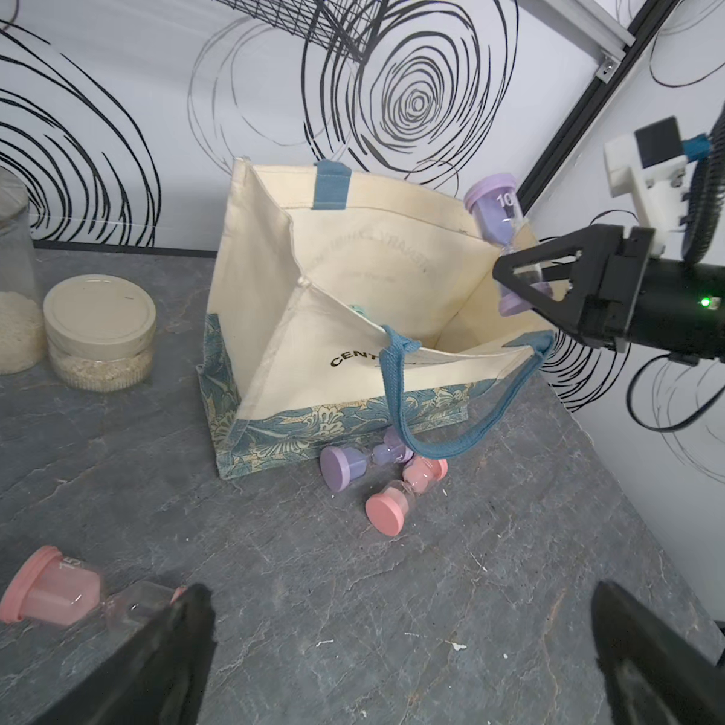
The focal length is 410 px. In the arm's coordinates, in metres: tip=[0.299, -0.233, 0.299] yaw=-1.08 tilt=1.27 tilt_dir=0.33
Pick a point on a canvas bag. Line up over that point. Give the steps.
Canvas bag: pixel (354, 285)
Where the gripper would land: (208, 717)
Gap right in the picture ≈ 0.033 m
Gap up in the picture ≈ 0.353 m
Picture right, in the arm's axes = (cos(yaw), sin(yaw)) = (cos(-1.08), sin(-1.08)) = (0.471, -0.882)
Picture up, in the arm's axes = (-sin(yaw), cos(yaw)) = (0.882, 0.471)
Move = gap right * picture right + gap up * picture up = 0.033 * (0.471, -0.882) + 0.353 * (0.882, 0.471) = (0.327, 0.137) m
Target = tip + move = (0.299, -0.233) + (0.327, 0.137) = (0.626, -0.096) m
Distance to move = sqrt(0.327^2 + 0.137^2) = 0.355 m
Already lined up (within 0.02 m)? 0.355 >= 0.02, so no
